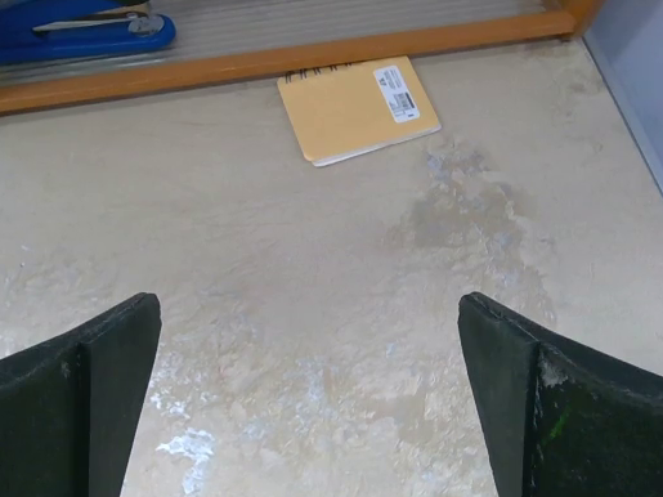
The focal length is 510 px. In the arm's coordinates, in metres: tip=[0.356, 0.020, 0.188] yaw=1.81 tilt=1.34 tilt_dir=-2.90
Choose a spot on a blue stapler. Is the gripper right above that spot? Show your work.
Blue stapler: pixel (44, 21)
Spot straight below the gripper: (321, 400)
Offset right in the image ≈ -0.206 m
Offset up in the image ≈ 0.274 m
Image right, in the arm's axes = (cos(yaw), sin(yaw)) = (cos(1.81), sin(1.81)) = (-0.237, 0.972)
Image up, in the arm's axes = (-sin(yaw), cos(yaw)) = (-0.972, -0.237)
Move = offset right · image right + offset up · image up = -0.206 · (-0.237, 0.972) + 0.274 · (-0.972, -0.237) = (-0.218, -0.265) m
Goal = tip + move = (0.356, 0.020) + (-0.218, -0.265) = (0.138, -0.245) m
Length of the move = √((-0.218)² + (-0.265)²) = 0.343 m
Lined up (within 0.02 m)? 0.343 ≥ 0.02, so no
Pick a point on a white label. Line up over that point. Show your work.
White label: pixel (397, 94)
Spot straight below the gripper: (321, 400)
Offset right in the image ≈ 0.061 m
Offset up in the image ≈ 0.222 m
Image right, in the arm's axes = (cos(yaw), sin(yaw)) = (cos(1.81), sin(1.81)) = (-0.237, 0.972)
Image up, in the arm's axes = (-sin(yaw), cos(yaw)) = (-0.972, -0.237)
Move = offset right · image right + offset up · image up = 0.061 · (-0.237, 0.972) + 0.222 · (-0.972, -0.237) = (-0.230, 0.007) m
Goal = tip + move = (0.356, 0.020) + (-0.230, 0.007) = (0.126, 0.027) m
Length of the move = √((-0.230)² + 0.007²) = 0.230 m
Lined up to begin with (within 0.02 m)? 0.230 ≥ 0.02, so no
